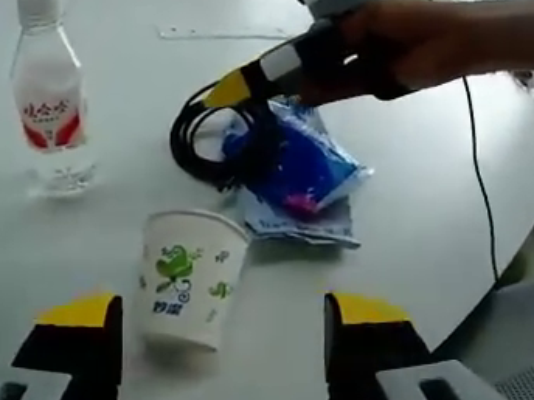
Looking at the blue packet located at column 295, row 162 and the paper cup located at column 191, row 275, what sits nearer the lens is the paper cup.
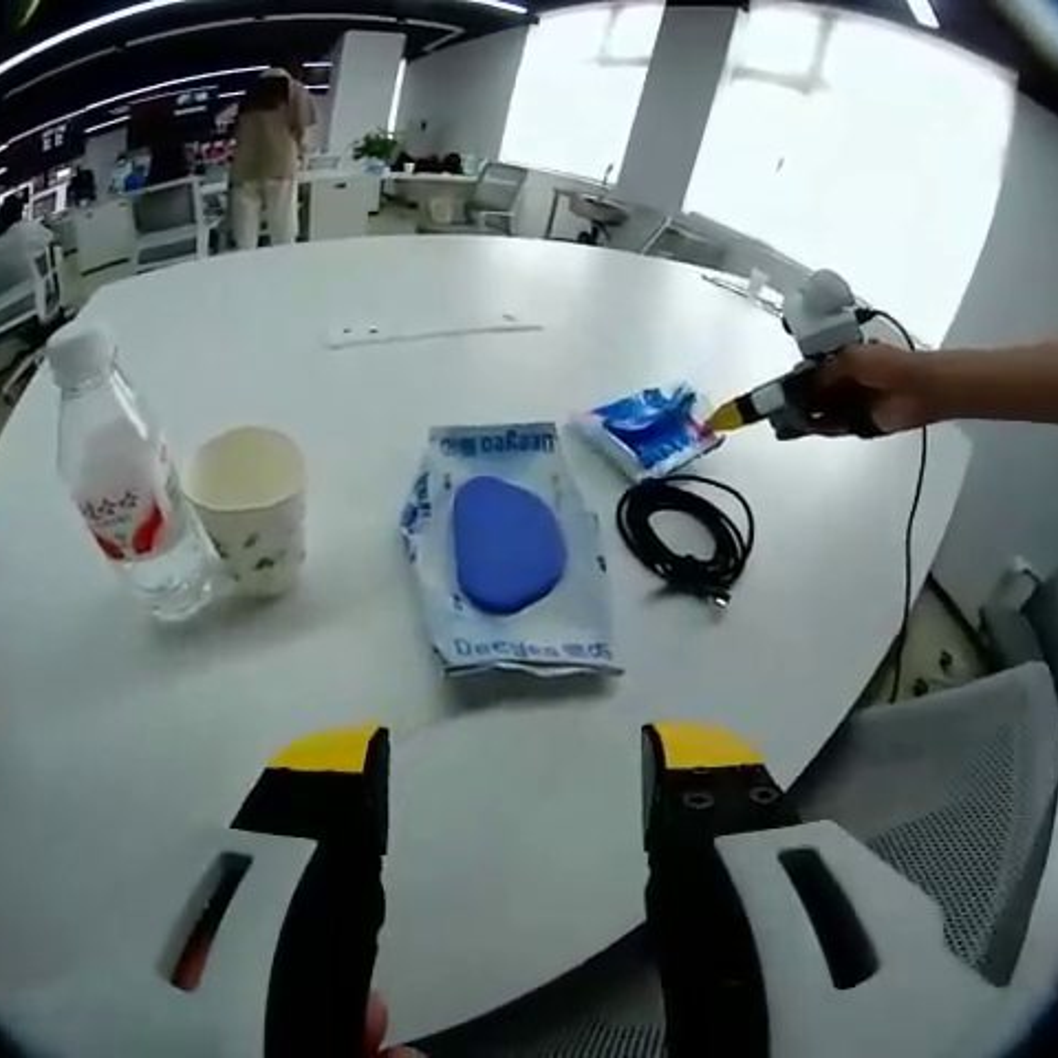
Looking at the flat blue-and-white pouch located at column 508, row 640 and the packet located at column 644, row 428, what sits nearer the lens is the flat blue-and-white pouch.
